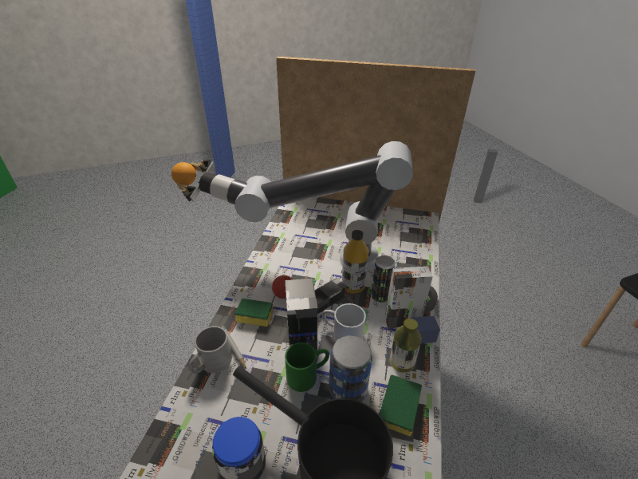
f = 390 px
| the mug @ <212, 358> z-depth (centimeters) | 87.1 |
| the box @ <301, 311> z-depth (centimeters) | 83.7 |
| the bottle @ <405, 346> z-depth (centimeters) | 85.2 |
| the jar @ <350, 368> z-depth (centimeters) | 75.9 |
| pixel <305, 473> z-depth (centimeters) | 65.0 |
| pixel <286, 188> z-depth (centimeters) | 102.6 |
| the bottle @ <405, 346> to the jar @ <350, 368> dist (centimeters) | 16.0 |
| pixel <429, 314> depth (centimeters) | 104.9 |
